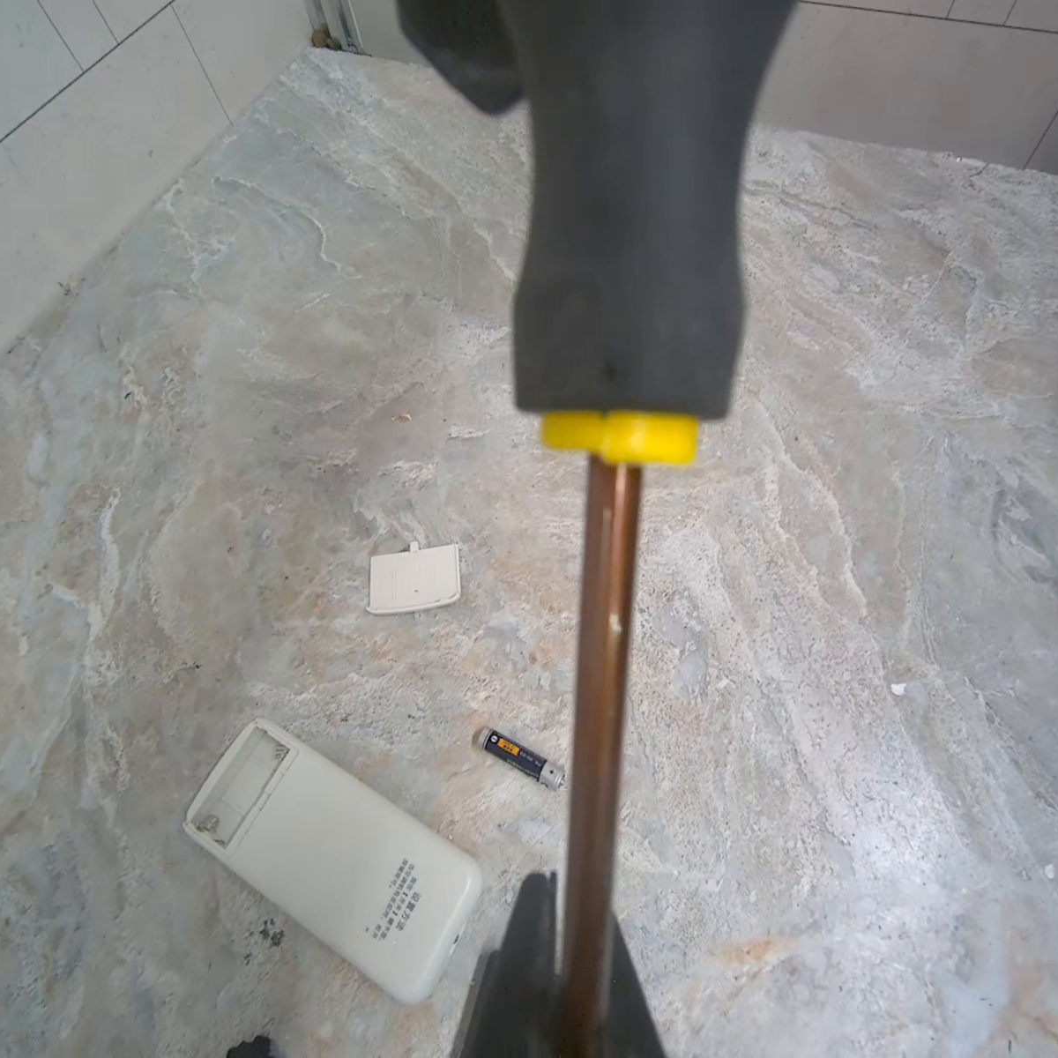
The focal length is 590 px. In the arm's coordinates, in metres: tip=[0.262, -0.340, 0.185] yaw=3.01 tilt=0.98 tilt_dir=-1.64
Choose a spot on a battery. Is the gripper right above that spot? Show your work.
Battery: at (489, 740)
Where the gripper would land: (582, 911)
Error right in the image ≈ -0.041 m
Error up in the image ≈ 0.065 m
Image right, in the arm's axes = (cos(yaw), sin(yaw)) = (cos(3.01), sin(3.01)) = (-0.991, 0.131)
Image up, in the arm's axes = (-sin(yaw), cos(yaw)) = (-0.131, -0.991)
Move = error right × image right + error up × image up = -0.041 × (-0.991, 0.131) + 0.065 × (-0.131, -0.991) = (0.032, -0.070) m
New position = tip + move = (0.262, -0.340) + (0.032, -0.070) = (0.294, -0.410) m
Distance to move = √(0.032² + (-0.070)²) = 0.077 m
Lined up (within 0.02 m)? 0.077 ≥ 0.02, so no
